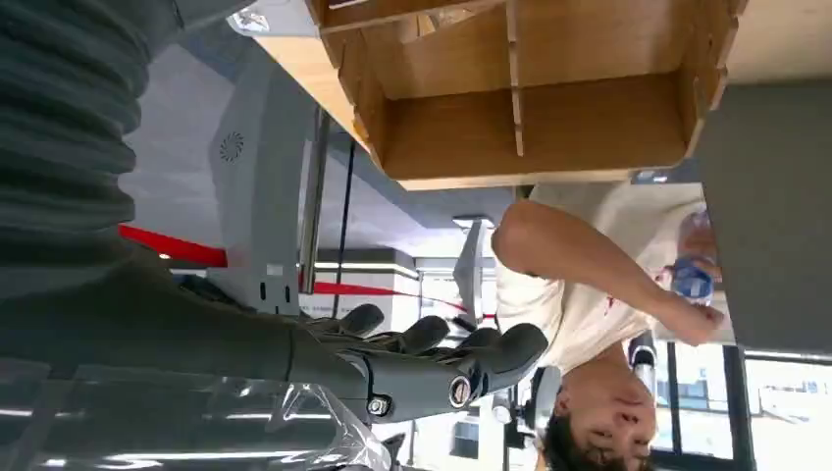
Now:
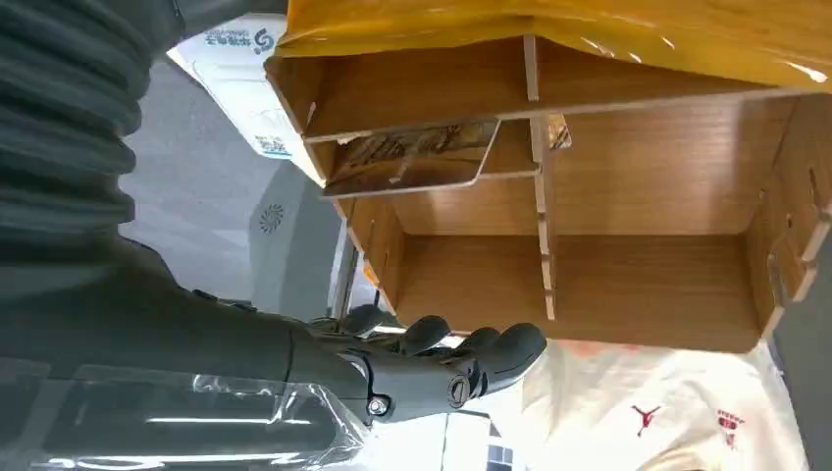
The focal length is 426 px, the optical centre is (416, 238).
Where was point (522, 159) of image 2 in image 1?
out of view
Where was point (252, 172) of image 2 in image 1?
[203, 106]
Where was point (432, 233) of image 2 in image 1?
[411, 96]
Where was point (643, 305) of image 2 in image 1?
[595, 137]
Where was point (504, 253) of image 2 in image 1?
[477, 108]
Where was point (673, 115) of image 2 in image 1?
out of view
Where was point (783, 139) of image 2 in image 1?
out of view
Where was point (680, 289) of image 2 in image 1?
[625, 121]
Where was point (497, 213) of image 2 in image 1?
[470, 69]
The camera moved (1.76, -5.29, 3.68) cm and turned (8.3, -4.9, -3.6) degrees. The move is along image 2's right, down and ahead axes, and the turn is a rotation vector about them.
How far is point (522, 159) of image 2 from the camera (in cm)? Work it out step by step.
In image 1: out of view, so can't triangulate
Depth by eye ≈ 17.1 cm
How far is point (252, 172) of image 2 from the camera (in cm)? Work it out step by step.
In image 1: (203, 106)
Lens distortion: small
Corrected for the turn = (203, 106) rotated by (-8.3, 4.9, 3.6) degrees = (259, 164)
Shift in y = 164 - 172 = -8 px, too small to triangulate
Depth by eye ≈ 212.2 cm
